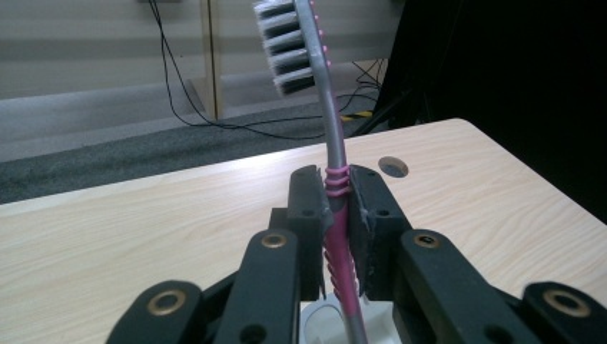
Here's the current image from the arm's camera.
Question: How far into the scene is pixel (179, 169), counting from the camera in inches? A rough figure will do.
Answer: 53 inches

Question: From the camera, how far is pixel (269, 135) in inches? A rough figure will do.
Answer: 63 inches

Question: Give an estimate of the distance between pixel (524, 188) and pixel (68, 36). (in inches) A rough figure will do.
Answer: 55 inches

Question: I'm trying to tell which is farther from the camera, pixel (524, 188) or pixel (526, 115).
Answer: Pixel (526, 115)

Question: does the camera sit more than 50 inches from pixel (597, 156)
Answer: No

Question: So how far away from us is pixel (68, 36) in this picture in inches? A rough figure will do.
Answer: 42 inches

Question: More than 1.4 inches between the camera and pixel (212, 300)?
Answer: Yes

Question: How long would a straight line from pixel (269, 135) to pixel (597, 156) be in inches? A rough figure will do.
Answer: 49 inches

